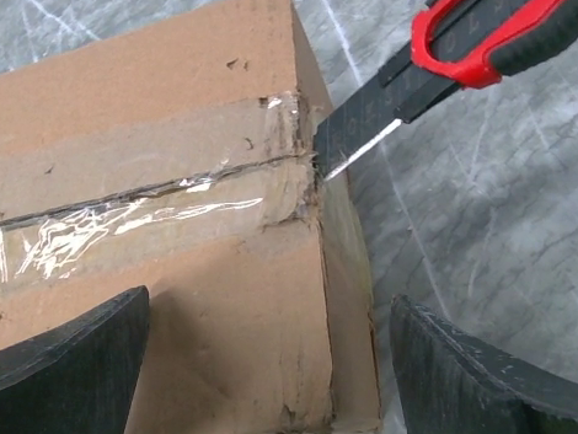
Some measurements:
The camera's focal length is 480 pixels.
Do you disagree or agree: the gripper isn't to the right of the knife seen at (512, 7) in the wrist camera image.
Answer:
agree
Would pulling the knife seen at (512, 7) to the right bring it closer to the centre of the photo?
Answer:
no
